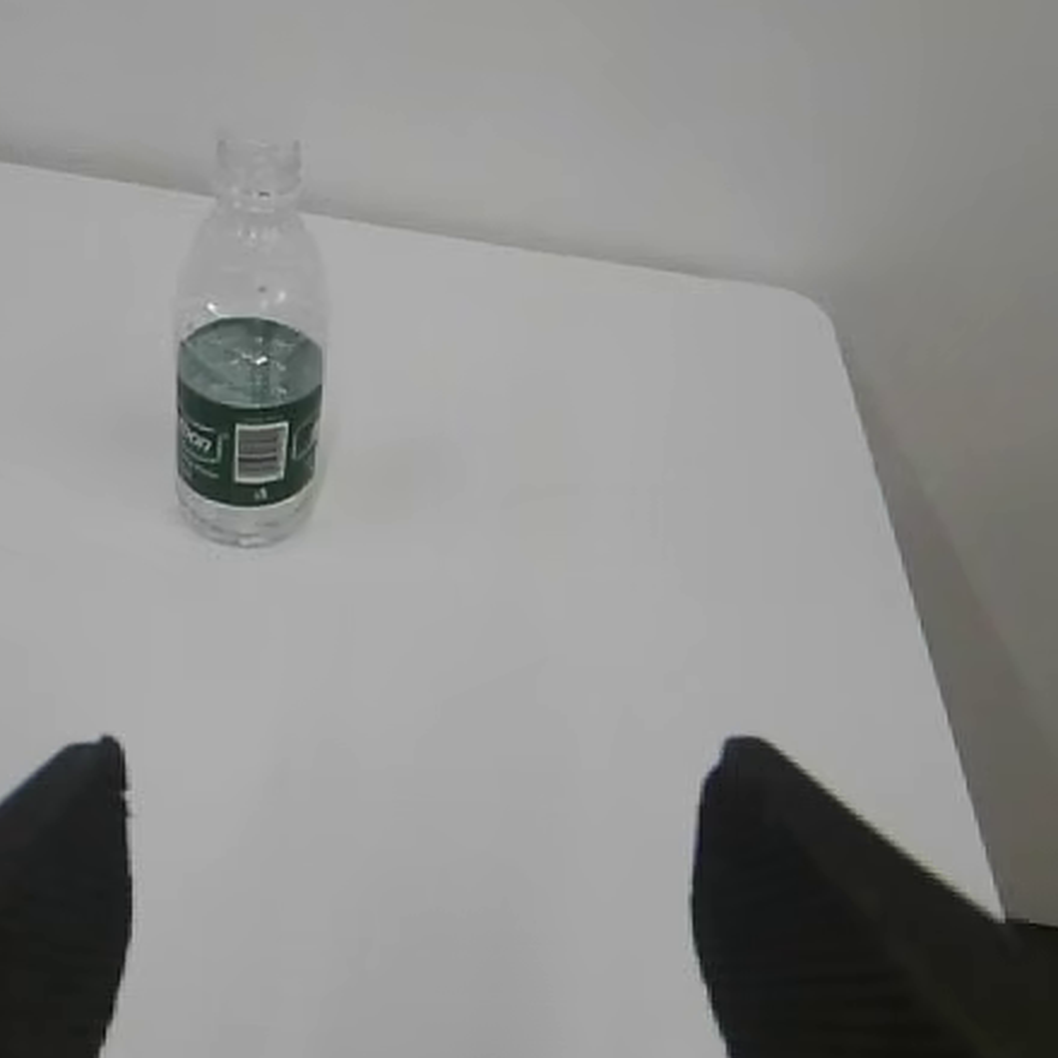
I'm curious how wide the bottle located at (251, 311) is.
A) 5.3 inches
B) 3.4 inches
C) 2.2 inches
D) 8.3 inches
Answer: C) 2.2 inches
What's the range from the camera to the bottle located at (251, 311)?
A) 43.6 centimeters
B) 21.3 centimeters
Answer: A) 43.6 centimeters
